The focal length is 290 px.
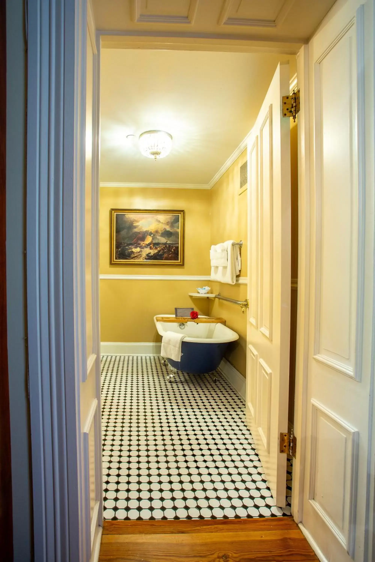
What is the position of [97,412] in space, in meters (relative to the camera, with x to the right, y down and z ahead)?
(-0.39, 0.57, 1.26)

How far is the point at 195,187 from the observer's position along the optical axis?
4.32m

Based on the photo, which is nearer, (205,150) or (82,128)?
(82,128)

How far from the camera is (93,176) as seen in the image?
1220 mm

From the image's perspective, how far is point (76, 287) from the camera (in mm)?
842

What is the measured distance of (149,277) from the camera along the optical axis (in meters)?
4.27

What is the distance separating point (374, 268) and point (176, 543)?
1389 mm

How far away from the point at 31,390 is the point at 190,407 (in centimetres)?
204

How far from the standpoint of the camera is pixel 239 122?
251 centimetres

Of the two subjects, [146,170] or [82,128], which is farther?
[146,170]

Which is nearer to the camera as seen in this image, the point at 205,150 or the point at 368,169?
the point at 368,169

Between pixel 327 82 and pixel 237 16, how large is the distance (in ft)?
1.52

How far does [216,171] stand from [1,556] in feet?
12.4

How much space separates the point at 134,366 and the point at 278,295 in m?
2.78

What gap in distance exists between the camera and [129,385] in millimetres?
3121

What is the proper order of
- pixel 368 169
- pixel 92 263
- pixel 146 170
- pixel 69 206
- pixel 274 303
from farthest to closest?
pixel 146 170 > pixel 274 303 > pixel 92 263 > pixel 368 169 > pixel 69 206

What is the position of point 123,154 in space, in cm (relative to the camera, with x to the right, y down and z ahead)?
(-70, -140, 321)

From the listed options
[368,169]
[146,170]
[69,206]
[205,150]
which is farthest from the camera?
[146,170]

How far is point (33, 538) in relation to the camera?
33.0 inches

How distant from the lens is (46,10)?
0.79m

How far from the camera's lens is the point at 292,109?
1.40m

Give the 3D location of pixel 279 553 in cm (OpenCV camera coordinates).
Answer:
(39, 115, 123)

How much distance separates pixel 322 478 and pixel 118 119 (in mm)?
2782
